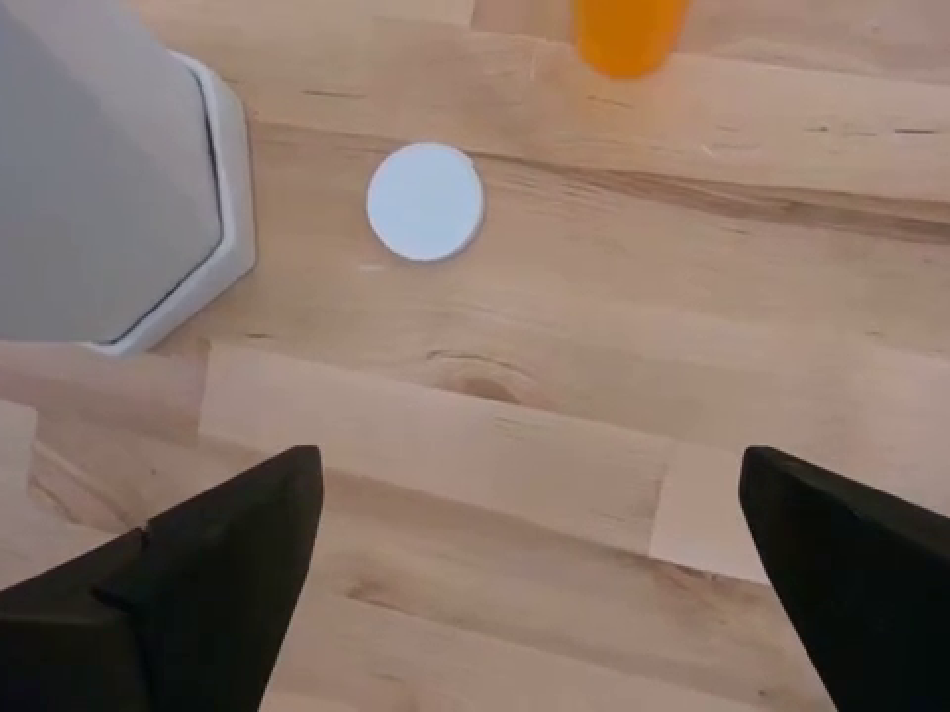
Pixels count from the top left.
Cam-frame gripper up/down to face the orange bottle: up
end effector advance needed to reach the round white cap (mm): 160
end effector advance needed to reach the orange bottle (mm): 151
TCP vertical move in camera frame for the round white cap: up
